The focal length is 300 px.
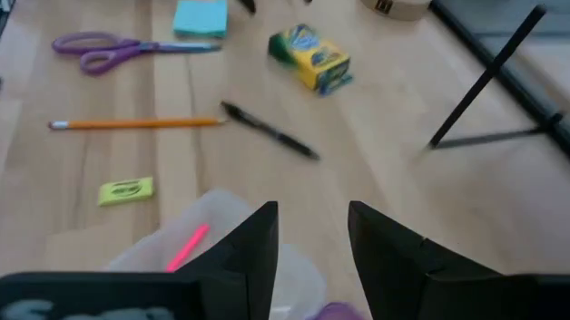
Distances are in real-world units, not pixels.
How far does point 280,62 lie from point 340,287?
1.021ft

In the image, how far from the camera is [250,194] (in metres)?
0.304

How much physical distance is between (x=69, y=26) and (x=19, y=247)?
1.042ft

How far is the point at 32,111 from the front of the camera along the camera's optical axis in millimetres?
321

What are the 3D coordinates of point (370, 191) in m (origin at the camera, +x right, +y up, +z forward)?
(0.095, -0.035, 0.328)

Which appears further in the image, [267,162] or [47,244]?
[267,162]

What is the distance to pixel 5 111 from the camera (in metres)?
0.316

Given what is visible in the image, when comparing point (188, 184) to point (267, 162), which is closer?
point (188, 184)

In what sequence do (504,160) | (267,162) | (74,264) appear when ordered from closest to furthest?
(74,264), (267,162), (504,160)

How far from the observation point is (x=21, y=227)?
251 mm

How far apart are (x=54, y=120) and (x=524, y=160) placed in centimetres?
58.0

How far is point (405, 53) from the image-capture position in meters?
0.494

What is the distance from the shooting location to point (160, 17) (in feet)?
1.476

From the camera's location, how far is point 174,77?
38.3 centimetres

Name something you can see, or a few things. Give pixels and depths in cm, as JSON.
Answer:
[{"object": "crayon box", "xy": [309, 57], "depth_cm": 40.3}]

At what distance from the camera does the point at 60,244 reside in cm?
24.8

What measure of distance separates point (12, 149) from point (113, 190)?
0.385ft

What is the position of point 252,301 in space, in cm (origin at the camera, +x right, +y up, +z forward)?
(-0.7, -3.0, 6.3)
